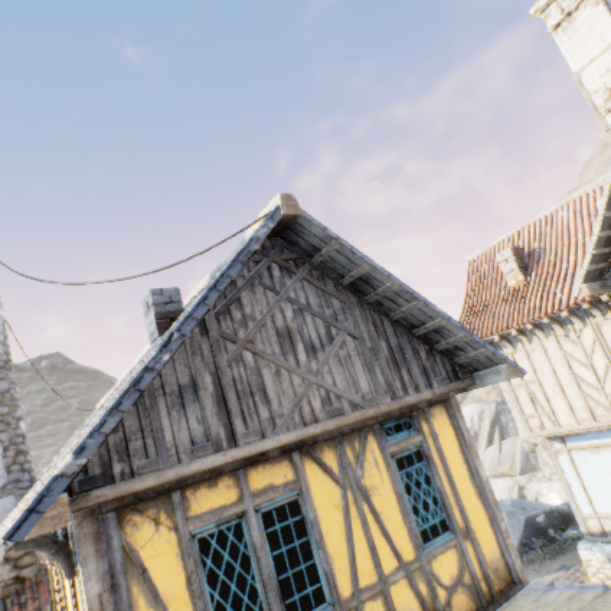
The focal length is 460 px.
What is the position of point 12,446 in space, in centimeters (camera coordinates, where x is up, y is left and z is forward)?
(-258, 538, 810)

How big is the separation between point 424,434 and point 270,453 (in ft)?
8.75

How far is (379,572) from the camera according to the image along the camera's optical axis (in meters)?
5.80

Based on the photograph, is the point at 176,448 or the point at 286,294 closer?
the point at 176,448

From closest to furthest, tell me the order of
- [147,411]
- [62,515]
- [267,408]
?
[62,515]
[147,411]
[267,408]

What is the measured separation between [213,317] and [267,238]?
1552 millimetres

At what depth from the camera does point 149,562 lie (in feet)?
14.7

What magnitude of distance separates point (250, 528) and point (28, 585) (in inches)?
192

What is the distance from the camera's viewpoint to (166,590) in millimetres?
4483

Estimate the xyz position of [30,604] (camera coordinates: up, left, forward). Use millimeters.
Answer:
(-4727, 4352, 7039)

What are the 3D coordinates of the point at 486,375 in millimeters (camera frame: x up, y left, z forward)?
(-1122, -2860, 7605)

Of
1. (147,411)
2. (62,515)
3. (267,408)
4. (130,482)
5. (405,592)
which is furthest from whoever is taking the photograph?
(405,592)

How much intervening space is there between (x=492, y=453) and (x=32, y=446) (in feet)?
235

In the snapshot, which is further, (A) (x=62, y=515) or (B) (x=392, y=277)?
(B) (x=392, y=277)

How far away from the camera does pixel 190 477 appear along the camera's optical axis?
4.96m

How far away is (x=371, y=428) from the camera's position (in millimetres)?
6621

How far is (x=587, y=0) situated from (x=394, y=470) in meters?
12.6

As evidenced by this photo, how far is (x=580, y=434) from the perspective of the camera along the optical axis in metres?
13.1

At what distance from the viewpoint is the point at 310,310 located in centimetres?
648

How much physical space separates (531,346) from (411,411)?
25.4 ft

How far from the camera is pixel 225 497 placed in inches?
202

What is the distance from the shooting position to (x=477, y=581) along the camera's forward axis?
21.6 feet

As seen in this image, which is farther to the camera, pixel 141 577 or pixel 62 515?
pixel 141 577
